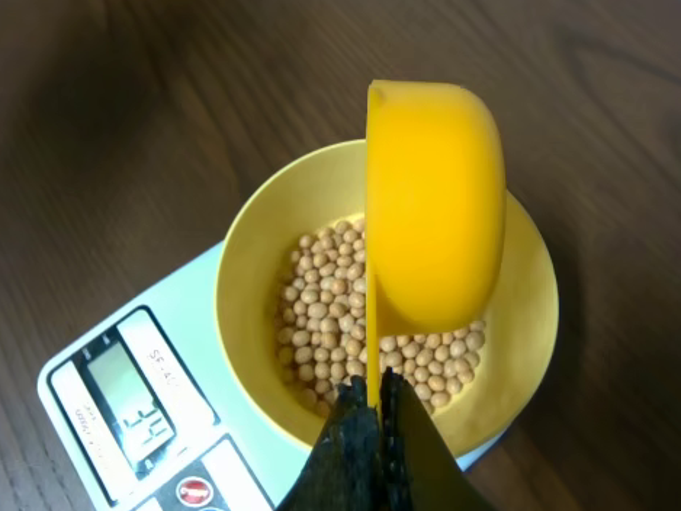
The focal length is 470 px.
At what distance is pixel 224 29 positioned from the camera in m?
0.325

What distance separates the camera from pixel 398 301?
10.0 centimetres

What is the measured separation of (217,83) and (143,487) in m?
0.233

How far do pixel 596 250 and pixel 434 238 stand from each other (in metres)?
0.204

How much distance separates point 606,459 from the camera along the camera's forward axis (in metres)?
0.215

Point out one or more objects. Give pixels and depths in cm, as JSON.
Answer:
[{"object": "yellow scoop", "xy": [433, 199], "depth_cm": 9.5}, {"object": "bowl", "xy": [244, 272], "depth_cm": 17.8}]

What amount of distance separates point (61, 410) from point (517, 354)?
19.6cm

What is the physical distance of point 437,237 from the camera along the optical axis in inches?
3.75

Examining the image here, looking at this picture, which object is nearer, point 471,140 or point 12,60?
point 471,140

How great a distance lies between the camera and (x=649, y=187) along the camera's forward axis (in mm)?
272

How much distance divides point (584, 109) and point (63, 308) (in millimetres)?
328

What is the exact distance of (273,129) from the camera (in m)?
0.291

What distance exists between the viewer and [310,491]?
0.200ft

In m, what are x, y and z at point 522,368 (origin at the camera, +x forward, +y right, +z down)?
(0.160, 0.063, 0.039)

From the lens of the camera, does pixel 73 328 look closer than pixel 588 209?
Yes

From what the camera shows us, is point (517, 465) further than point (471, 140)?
Yes

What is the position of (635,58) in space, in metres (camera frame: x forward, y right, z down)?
(0.314, 0.204, -0.136)

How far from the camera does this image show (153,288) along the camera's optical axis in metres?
0.229
